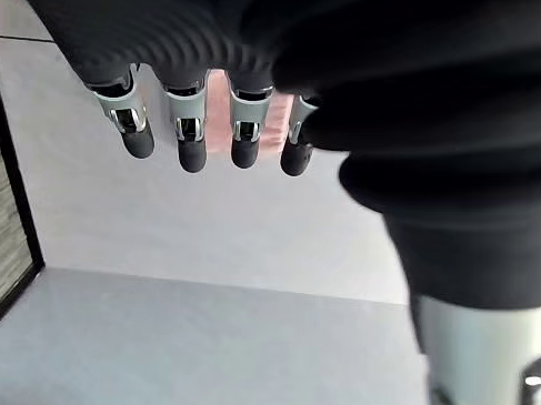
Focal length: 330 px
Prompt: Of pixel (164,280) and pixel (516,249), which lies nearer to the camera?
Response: Pixel (516,249).

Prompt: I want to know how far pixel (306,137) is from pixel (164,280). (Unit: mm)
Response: 1397 millimetres.

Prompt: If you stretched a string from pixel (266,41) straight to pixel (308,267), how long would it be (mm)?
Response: 1405 millimetres.

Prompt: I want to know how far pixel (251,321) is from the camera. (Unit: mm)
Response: 1235 millimetres.

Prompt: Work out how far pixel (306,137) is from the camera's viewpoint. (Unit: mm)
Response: 82 millimetres.

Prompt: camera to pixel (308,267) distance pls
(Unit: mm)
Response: 1428 millimetres.

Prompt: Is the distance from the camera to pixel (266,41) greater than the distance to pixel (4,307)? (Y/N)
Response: N.

